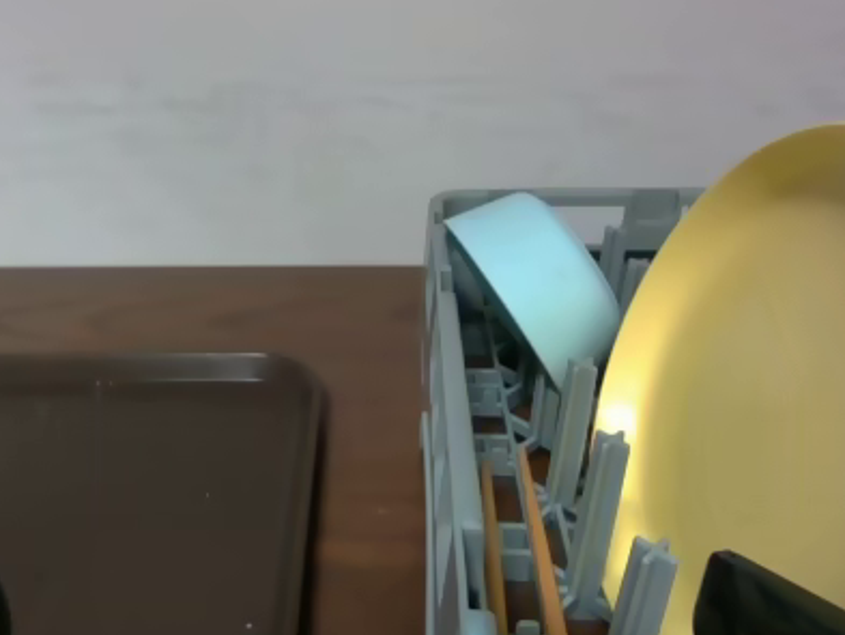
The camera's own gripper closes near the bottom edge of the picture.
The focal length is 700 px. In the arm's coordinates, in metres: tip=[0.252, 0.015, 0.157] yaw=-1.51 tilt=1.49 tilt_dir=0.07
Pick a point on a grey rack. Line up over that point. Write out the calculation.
Grey rack: pixel (456, 332)
Spot straight below the gripper: below the image
Offset right in the image ≈ 0.044 m
Offset up in the image ≈ 0.196 m
Image right, in the arm's axes = (cos(yaw), sin(yaw)) = (cos(-1.51), sin(-1.51)) = (0.061, -0.998)
Image up, in the arm's axes = (-sin(yaw), cos(yaw)) = (0.998, 0.061)
Move = offset right × image right + offset up × image up = 0.044 × (0.061, -0.998) + 0.196 × (0.998, 0.061) = (0.198, -0.032) m
Target = tip + move = (0.252, 0.015) + (0.198, -0.032) = (0.450, -0.017) m
Length of the move = √(0.198² + (-0.032)²) = 0.201 m
Lined up already (within 0.02 m)? 0.201 ≥ 0.02, so no
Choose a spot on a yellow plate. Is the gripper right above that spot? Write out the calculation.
Yellow plate: pixel (813, 388)
Spot straight below the gripper: below the image
Offset right in the image ≈ 0.152 m
Offset up in the image ≈ 0.130 m
Image right, in the arm's axes = (cos(yaw), sin(yaw)) = (cos(-1.51), sin(-1.51)) = (0.061, -0.998)
Image up, in the arm's axes = (-sin(yaw), cos(yaw)) = (0.998, 0.061)
Move = offset right × image right + offset up × image up = 0.152 × (0.061, -0.998) + 0.130 × (0.998, 0.061) = (0.139, -0.144) m
Target = tip + move = (0.252, 0.015) + (0.139, -0.144) = (0.391, -0.129) m
Length of the move = √(0.139² + (-0.144)²) = 0.200 m
Lined up (within 0.02 m)? 0.200 ≥ 0.02, so no
